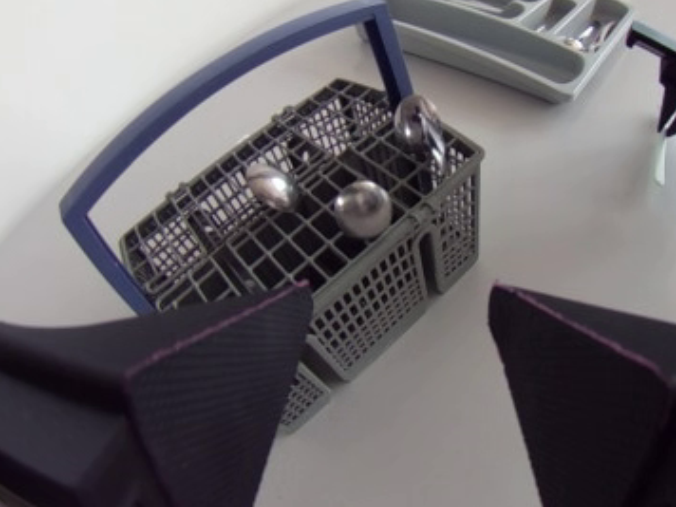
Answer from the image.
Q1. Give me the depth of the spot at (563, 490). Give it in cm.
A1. Around 6.6 centimeters.

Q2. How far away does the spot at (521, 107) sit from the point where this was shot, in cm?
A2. About 42.3 centimeters.

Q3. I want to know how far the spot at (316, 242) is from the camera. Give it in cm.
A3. That's 24.5 centimeters.

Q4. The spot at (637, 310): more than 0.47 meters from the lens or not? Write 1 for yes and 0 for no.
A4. 0

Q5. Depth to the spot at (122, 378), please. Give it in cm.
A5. Somewhere near 4.6 centimeters.

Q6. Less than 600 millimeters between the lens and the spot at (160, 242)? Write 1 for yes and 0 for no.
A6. 1

